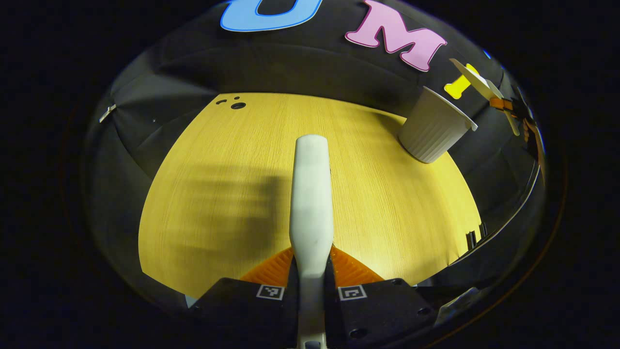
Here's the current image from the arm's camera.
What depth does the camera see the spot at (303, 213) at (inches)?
4.5 inches
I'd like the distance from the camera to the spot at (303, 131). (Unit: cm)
40.8 centimeters
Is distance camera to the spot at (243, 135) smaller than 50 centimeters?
yes
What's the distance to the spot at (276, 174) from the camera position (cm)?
31.3 centimeters
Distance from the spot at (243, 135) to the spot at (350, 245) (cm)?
37.9 centimeters
